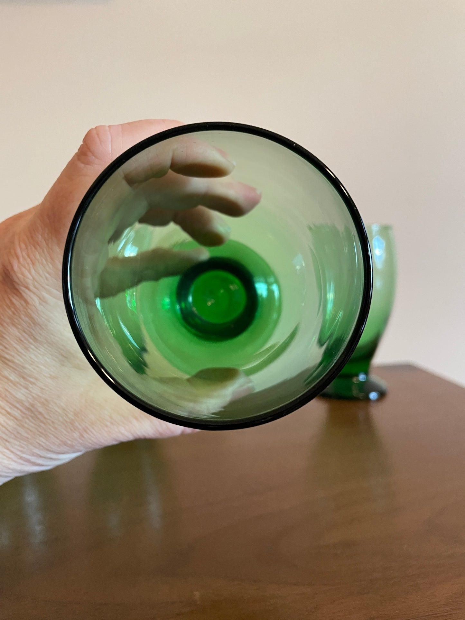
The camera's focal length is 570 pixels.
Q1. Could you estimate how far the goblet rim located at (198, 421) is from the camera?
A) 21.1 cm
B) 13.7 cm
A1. B)

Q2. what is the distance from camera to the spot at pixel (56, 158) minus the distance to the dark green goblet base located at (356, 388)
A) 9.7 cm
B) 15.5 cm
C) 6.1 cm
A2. C)

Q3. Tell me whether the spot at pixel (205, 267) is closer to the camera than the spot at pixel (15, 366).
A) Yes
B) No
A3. B)

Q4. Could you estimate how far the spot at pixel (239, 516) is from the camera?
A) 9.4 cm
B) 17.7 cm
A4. B)

